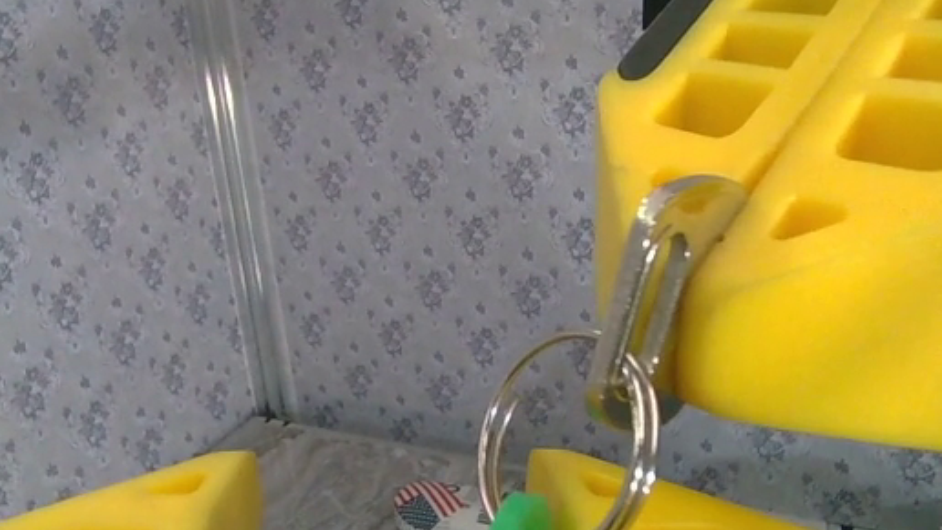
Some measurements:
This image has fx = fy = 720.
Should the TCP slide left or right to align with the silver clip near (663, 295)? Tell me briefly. Aligning the TCP with the silver clip near (663, 295) requires a shift to the right.
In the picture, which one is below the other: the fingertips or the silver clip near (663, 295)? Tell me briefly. In the picture, the fingertips are below the silver clip near (663, 295).
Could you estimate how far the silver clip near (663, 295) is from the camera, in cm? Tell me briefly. Looking through the camera, the silver clip near (663, 295) is about 6.6 cm away.
